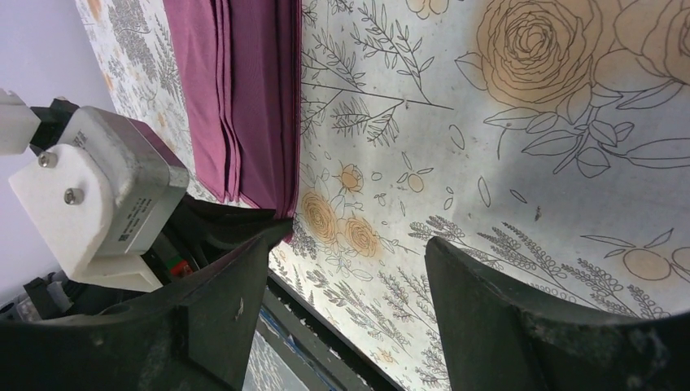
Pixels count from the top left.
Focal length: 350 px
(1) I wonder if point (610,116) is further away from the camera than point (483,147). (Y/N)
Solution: N
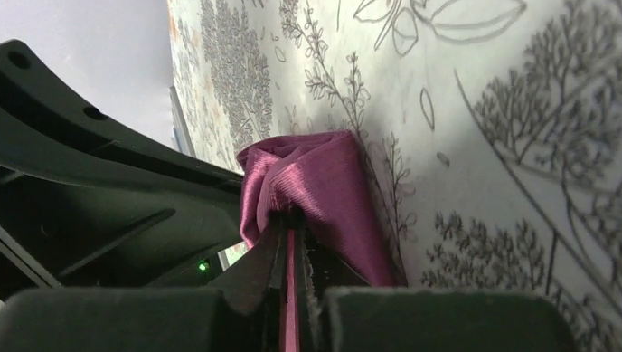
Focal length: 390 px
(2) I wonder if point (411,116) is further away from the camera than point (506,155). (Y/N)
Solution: Y
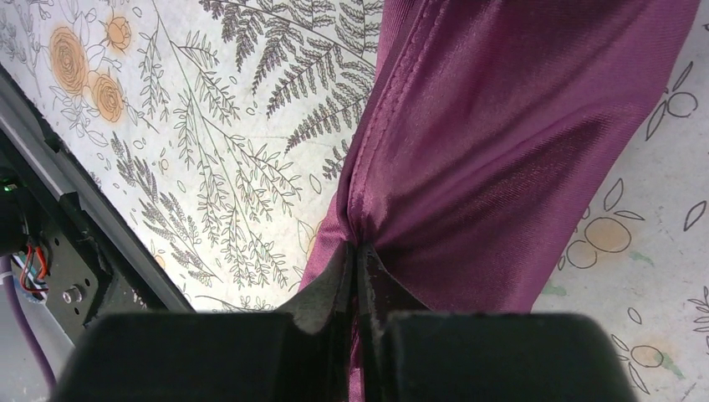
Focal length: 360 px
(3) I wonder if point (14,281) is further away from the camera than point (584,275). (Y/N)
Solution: Y
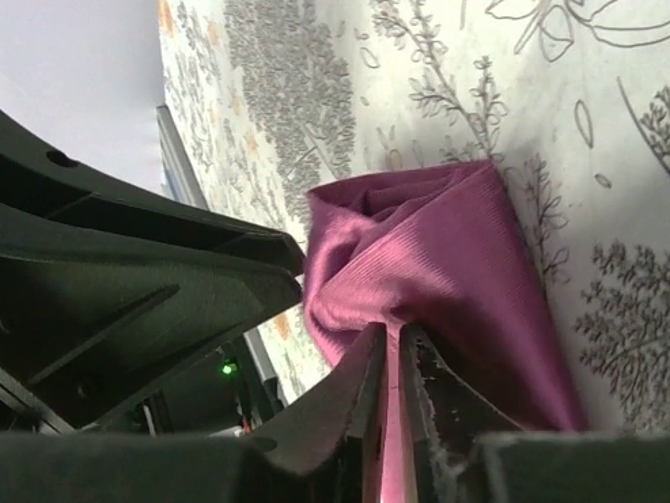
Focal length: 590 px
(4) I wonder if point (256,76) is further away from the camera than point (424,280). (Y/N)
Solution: Y
